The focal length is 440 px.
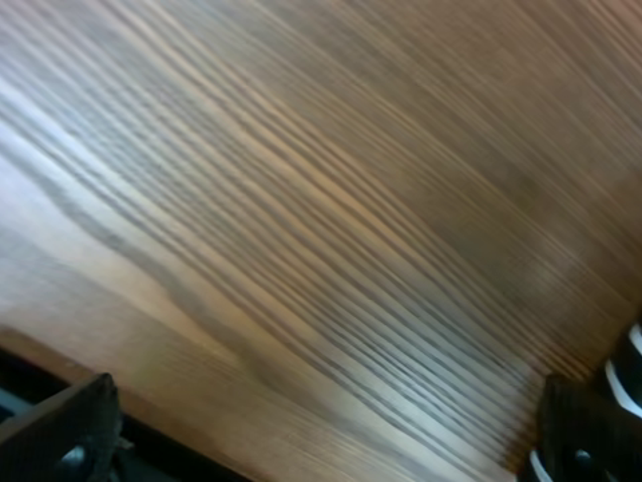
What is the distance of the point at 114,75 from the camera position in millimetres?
210

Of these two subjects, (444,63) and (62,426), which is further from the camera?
(444,63)

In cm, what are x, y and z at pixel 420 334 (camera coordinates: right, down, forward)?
(6.1, 5.7, 26.3)

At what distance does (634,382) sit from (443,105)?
0.592 ft

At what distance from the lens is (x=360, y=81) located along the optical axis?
0.206 m

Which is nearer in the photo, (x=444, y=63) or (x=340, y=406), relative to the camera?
(x=444, y=63)

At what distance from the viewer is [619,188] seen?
0.221m

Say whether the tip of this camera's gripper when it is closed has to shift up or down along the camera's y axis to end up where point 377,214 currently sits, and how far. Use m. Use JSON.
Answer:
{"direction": "up", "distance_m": 0.048}

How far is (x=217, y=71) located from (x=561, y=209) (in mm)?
189

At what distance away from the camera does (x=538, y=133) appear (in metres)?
0.212

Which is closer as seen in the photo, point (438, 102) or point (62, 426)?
point (62, 426)

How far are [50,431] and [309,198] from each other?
0.561 feet

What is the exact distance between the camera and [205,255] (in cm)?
24.7

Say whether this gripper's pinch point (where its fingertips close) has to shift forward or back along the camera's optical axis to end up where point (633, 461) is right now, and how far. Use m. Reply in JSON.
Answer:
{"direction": "back", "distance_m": 0.030}

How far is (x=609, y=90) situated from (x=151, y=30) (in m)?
0.217

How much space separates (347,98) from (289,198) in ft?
0.194

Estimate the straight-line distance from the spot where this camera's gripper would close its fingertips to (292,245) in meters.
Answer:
0.152

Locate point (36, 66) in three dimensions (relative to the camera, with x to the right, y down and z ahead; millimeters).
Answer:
(-136, -84, 210)

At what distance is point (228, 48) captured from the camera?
203 mm

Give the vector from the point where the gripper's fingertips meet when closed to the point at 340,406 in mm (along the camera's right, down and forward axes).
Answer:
(11, 76, 194)

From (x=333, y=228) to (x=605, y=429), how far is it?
0.175m

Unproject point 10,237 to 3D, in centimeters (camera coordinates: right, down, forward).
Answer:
(-17.6, -0.2, 24.8)

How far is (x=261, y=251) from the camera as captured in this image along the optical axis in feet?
0.802

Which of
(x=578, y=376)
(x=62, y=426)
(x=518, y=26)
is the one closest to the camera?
(x=62, y=426)

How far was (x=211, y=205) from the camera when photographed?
0.235 metres

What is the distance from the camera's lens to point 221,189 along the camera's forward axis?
0.231m

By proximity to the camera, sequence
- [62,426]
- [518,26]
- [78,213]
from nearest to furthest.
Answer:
[62,426]
[518,26]
[78,213]
